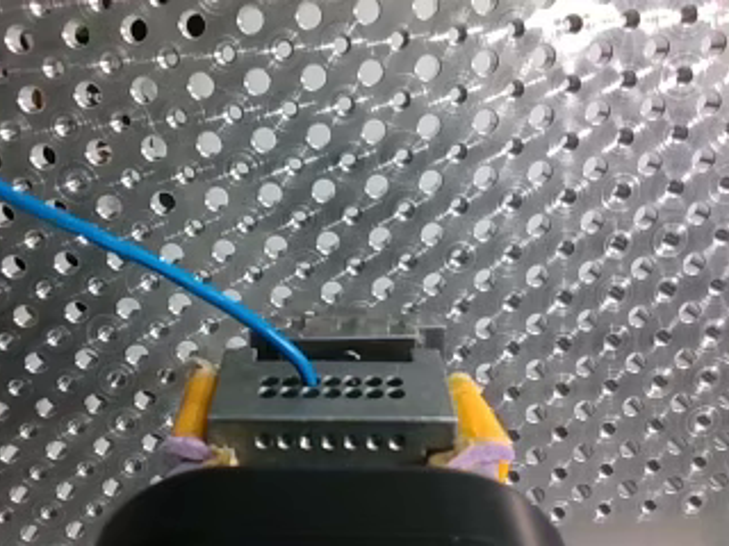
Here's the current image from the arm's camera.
Depth comparison between the dark grey connector near (331, 394) and the spot at (156, 335): which is farther? The spot at (156, 335) is more distant.
Range to the spot at (459, 228)? 264 millimetres.
Would you say the spot at (76, 201) sits under 100 millimetres away from the camera? (yes/no) No.
i need the depth for the spot at (76, 381) Its depth is about 270 millimetres.
i need the depth for the spot at (639, 219) About 270 millimetres.
distance from camera to the spot at (554, 444)? Its depth is about 294 millimetres.
Measure the straight-line distance from the spot at (459, 228) to the dark grey connector near (331, 394). Just about 150 millimetres.
